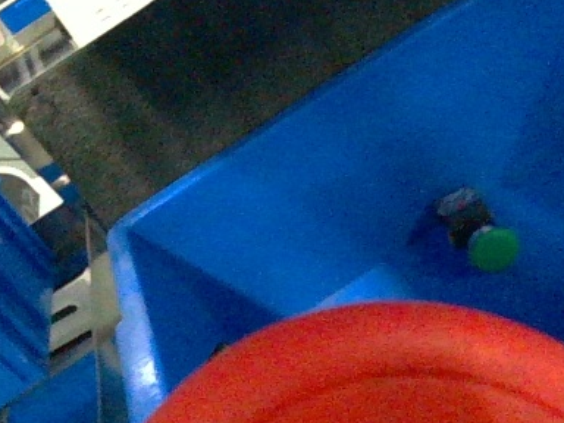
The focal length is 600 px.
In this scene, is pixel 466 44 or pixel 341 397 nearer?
pixel 341 397

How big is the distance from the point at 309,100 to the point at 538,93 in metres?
0.201

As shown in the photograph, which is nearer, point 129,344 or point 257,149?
point 129,344

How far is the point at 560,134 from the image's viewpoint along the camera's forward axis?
0.516m

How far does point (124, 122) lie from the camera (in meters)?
0.405

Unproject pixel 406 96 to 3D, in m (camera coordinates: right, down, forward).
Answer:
(0.092, -0.086, 0.446)

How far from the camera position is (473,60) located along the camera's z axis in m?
0.454

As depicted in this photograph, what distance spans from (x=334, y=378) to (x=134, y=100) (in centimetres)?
33.1

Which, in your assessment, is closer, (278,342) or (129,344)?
(278,342)

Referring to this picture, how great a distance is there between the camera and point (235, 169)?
0.423 metres

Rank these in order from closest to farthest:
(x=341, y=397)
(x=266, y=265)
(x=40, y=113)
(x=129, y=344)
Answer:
(x=341, y=397), (x=129, y=344), (x=40, y=113), (x=266, y=265)

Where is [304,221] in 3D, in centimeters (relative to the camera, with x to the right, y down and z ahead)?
(1.7, 0.7, 46.2)

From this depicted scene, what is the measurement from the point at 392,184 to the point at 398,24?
0.121 m

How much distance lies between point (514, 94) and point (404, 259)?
159 millimetres

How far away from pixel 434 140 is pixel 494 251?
10.0cm

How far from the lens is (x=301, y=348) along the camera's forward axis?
11.1 centimetres

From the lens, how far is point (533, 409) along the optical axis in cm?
10.3

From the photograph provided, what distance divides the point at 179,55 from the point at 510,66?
0.838 feet

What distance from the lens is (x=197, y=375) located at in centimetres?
12.0

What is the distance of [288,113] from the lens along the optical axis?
42.1cm

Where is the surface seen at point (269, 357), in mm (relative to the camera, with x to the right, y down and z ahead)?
(-2, 28, 112)

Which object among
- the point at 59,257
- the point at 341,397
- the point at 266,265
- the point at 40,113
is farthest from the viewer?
the point at 59,257

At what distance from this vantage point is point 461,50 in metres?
0.447
